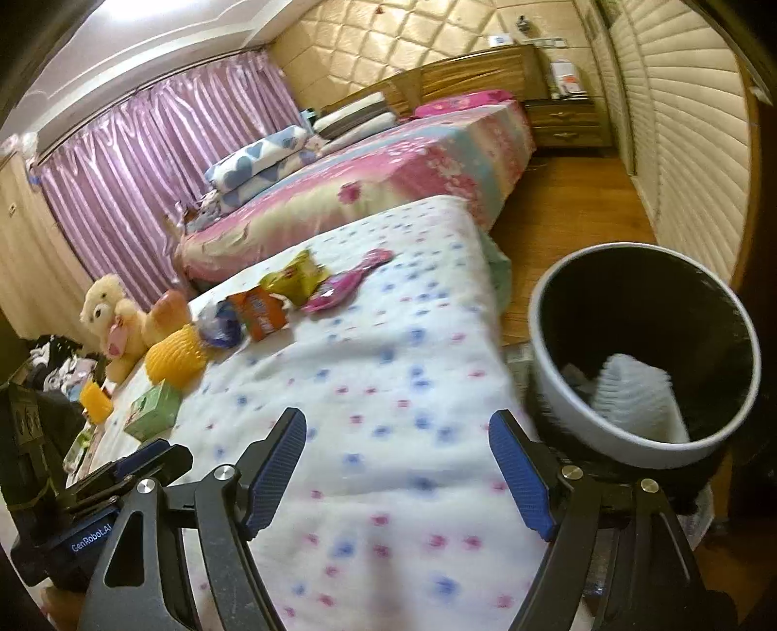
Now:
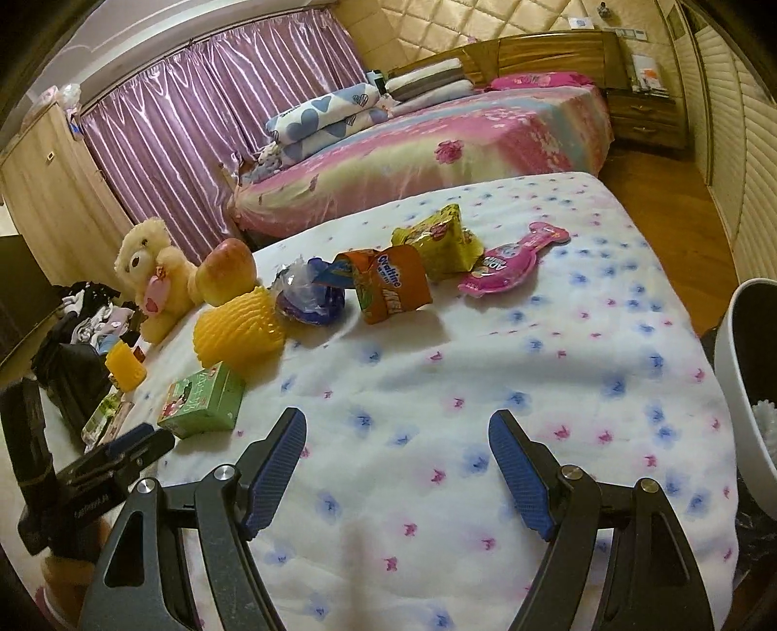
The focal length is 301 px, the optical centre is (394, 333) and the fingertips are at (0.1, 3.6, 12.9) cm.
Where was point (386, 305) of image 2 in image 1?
[261, 327]
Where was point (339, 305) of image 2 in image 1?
[238, 332]
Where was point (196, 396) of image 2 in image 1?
[148, 405]
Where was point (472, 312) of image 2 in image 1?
[311, 324]
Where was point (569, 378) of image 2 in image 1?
[355, 355]
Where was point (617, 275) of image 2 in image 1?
[419, 278]
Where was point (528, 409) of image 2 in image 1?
[327, 380]
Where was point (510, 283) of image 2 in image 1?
[332, 300]
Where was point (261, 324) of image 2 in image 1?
[188, 350]
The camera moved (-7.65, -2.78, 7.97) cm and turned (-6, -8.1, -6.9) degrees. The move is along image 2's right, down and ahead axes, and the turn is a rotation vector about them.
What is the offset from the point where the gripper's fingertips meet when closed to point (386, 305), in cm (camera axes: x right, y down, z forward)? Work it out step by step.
Match in image 1: (261, 327)
Lens distortion: too large to triangulate
Estimated depth ≈ 19.0 cm
Right of the camera = (x − centre x) × depth ÷ focal length = (386 − 394) × 19.0 ÷ 301 = -0.5 cm
Down from the camera = (y − centre y) × depth ÷ focal length = (305 − 333) × 19.0 ÷ 301 = -1.8 cm
Offset = (right, down, depth) − fingertips = (-0.5, -1.8, 19.0) − (0.1, 3.6, 12.9) = (-0.6, -5.4, 6.1) cm
Between the fingers? no
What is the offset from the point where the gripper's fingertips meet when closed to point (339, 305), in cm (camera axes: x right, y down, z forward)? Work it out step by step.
Match in image 1: (238, 332)
Lens distortion: too large to triangulate
Estimated depth ≈ 21.5 cm
Right of the camera = (x − centre x) × depth ÷ focal length = (339 − 394) × 21.5 ÷ 301 = -3.9 cm
Down from the camera = (y − centre y) × depth ÷ focal length = (305 − 333) × 21.5 ÷ 301 = -2.0 cm
Offset = (right, down, depth) − fingertips = (-3.9, -2.0, 21.5) − (0.1, 3.6, 12.9) = (-4.0, -5.6, 8.6) cm
Between the fingers? no
